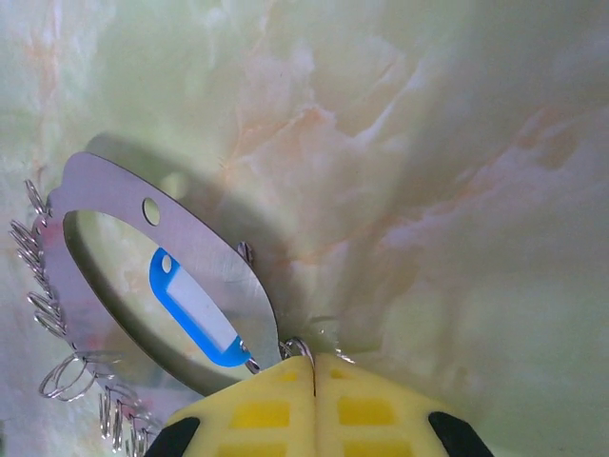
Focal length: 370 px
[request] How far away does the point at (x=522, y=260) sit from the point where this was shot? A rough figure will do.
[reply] That's 71 mm.
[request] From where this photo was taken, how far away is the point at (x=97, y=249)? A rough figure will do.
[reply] I'd estimate 158 mm.
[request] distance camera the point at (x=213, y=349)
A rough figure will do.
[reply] Its depth is about 116 mm.
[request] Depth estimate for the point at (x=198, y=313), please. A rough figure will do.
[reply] Roughly 117 mm from the viewpoint.
